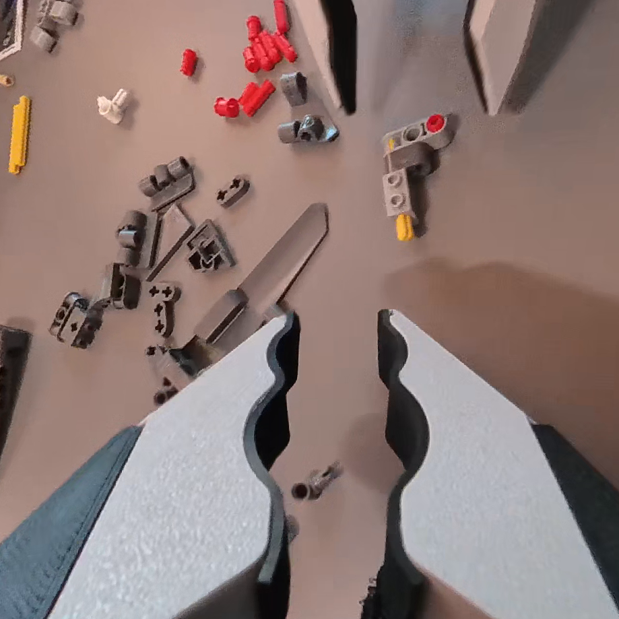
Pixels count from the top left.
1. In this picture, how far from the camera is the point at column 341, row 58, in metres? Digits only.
0.179
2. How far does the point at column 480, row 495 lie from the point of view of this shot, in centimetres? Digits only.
7.6
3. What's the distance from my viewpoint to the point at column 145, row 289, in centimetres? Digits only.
24.5
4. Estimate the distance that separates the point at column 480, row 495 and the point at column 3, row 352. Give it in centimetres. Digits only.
25.5
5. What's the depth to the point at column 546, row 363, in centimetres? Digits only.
15.5
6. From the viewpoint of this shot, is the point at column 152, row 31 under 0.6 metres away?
yes
